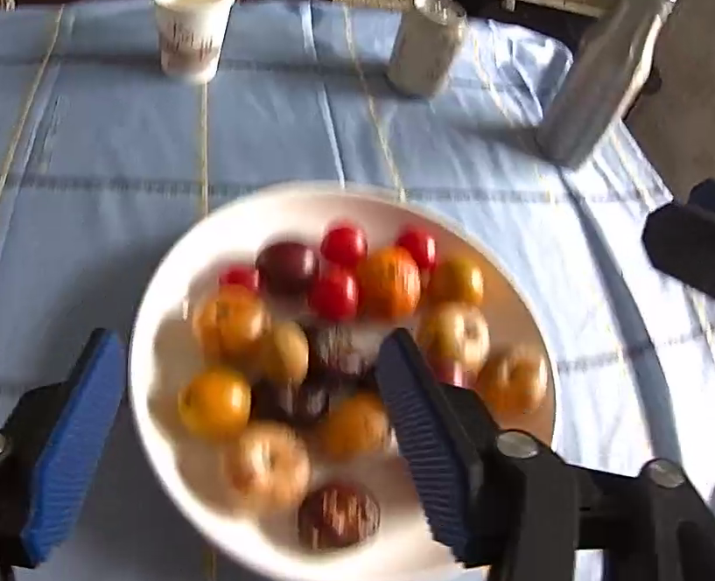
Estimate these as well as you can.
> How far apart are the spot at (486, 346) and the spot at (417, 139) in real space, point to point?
About 0.225 metres.
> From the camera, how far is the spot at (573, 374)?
About 0.378 metres.
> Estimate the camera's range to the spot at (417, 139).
About 0.471 metres.
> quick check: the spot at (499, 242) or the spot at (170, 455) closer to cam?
The spot at (170, 455).
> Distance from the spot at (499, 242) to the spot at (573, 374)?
About 0.123 metres.
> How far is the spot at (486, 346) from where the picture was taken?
About 0.323 metres.
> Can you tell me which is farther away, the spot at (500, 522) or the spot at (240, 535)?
The spot at (240, 535).
